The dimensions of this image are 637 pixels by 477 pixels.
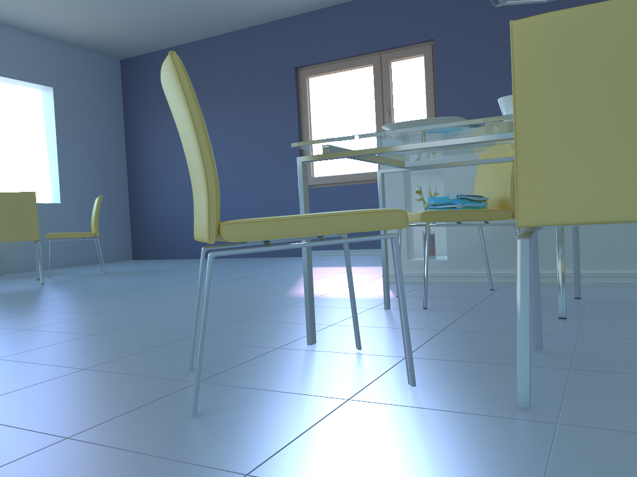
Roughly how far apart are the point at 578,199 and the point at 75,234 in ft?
15.1

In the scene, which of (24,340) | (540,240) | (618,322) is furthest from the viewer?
(540,240)

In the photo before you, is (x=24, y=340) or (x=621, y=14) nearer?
(x=621, y=14)

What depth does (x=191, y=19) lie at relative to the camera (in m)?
5.65

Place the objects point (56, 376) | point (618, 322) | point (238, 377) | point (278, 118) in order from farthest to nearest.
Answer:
point (278, 118), point (618, 322), point (56, 376), point (238, 377)

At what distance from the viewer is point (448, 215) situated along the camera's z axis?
84.4 inches

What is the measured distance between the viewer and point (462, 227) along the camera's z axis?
2809mm

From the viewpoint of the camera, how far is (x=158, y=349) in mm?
1665

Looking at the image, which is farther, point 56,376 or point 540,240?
point 540,240

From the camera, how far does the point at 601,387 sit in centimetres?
111

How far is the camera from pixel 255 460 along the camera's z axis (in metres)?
0.85

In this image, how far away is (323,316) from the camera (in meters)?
2.10

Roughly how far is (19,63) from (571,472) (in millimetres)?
6371

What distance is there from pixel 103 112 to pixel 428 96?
3.90m

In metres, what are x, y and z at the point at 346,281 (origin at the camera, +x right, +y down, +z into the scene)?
(0.17, 0.25, 3.25)

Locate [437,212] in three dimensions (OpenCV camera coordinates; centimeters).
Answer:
(46, -10, 214)

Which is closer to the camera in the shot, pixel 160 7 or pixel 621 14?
pixel 621 14

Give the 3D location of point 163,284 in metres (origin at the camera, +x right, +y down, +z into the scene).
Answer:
(-1.03, 0.30, 3.68)

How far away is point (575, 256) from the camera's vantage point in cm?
216

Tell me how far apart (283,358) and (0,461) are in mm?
724

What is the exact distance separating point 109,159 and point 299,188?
18.7 feet

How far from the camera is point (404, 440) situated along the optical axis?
894 mm

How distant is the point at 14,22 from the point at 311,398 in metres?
5.83
